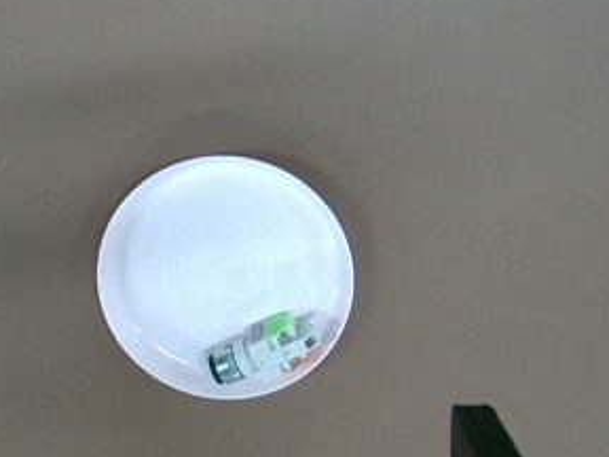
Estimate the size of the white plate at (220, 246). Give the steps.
Real span ~ 18.1 cm
Edges: (98, 278), (352, 278)
Span in the image = 352 - 98 = 254 px
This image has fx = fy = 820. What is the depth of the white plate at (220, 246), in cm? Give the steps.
Distance from the camera = focal length * real span / span in the image = 820 * 18.1 / 254 = 58.4 cm
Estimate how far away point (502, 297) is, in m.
0.593
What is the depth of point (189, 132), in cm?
58.1
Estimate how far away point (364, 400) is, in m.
0.613
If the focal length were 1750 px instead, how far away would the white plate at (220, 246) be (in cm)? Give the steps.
Distance from the camera = focal length * real span / span in the image = 1750 * 18.1 / 254 = 124.7 cm
